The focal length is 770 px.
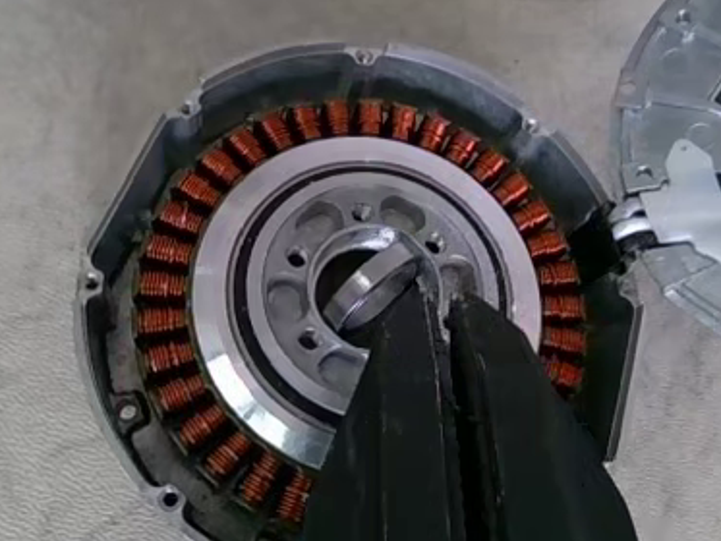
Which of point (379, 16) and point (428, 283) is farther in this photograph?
point (379, 16)

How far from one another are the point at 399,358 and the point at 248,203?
54 millimetres

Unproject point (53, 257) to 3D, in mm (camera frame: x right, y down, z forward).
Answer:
(-57, -2, 140)

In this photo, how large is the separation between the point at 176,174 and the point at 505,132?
0.062 m

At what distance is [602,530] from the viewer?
2.60 inches

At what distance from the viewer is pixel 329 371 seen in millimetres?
121

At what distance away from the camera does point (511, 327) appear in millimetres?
89

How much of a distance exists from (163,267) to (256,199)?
1.9 centimetres

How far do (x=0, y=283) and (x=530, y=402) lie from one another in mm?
102

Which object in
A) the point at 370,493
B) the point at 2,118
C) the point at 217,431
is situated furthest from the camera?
the point at 2,118

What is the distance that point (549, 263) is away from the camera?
0.453 ft

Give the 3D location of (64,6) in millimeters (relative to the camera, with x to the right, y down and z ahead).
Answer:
(-63, -57, 158)

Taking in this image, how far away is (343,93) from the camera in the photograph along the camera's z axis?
0.466 ft

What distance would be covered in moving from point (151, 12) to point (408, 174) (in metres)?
0.073

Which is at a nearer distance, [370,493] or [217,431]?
[370,493]

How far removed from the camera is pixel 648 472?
150 mm

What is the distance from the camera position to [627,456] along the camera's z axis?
15.0 cm

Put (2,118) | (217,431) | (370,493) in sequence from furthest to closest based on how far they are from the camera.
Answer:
1. (2,118)
2. (217,431)
3. (370,493)

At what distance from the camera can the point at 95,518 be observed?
0.417 ft

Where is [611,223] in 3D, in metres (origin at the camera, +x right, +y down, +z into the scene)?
(0.044, -0.008, 0.133)

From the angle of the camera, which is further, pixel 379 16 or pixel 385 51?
pixel 379 16

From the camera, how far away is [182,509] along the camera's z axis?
10.7 cm

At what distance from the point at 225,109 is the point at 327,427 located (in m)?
0.058
